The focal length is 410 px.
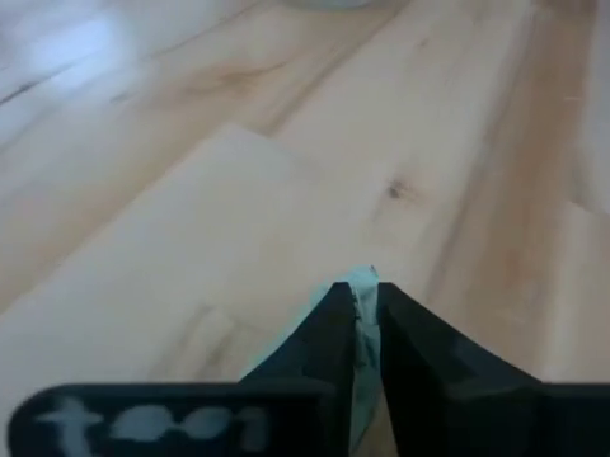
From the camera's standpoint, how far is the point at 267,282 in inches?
4.49

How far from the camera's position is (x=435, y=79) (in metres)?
0.18

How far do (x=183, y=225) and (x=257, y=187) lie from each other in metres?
0.03

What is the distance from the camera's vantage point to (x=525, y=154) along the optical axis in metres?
0.15

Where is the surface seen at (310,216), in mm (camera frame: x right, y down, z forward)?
(2, -4, 130)

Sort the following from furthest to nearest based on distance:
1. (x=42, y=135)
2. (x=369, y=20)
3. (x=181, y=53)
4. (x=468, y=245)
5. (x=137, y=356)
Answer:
1. (x=369, y=20)
2. (x=181, y=53)
3. (x=42, y=135)
4. (x=468, y=245)
5. (x=137, y=356)

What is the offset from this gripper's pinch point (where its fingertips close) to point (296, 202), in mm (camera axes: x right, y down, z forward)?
(-20, -29, 25)

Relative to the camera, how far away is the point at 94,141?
148 millimetres

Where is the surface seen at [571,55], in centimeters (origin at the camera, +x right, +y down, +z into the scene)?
(13.8, -9.0, 20.4)

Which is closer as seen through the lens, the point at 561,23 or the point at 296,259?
the point at 296,259

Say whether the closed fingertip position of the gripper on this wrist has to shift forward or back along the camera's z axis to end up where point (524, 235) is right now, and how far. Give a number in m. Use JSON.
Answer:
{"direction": "forward", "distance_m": 0.019}

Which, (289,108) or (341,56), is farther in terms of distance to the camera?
(341,56)

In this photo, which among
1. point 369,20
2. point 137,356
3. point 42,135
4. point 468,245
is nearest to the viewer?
point 137,356

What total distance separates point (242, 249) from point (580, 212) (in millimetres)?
113

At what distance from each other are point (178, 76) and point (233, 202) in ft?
0.25

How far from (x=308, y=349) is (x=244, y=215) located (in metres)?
0.07

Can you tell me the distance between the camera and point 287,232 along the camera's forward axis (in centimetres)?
12.5

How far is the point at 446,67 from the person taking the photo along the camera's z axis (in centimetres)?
19.0

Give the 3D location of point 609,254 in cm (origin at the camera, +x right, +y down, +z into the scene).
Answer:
(9.6, 0.8, 12.3)

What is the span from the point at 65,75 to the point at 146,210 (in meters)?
0.09

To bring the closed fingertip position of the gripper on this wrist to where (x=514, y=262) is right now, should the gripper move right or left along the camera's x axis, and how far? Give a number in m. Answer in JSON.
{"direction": "right", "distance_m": 0.046}

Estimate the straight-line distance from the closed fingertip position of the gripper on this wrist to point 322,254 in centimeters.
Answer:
2.1

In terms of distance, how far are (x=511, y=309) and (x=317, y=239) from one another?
0.06m

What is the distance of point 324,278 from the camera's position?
0.12 m

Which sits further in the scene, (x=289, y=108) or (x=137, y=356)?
(x=289, y=108)

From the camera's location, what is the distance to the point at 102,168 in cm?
14.0

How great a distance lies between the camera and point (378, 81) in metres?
0.18
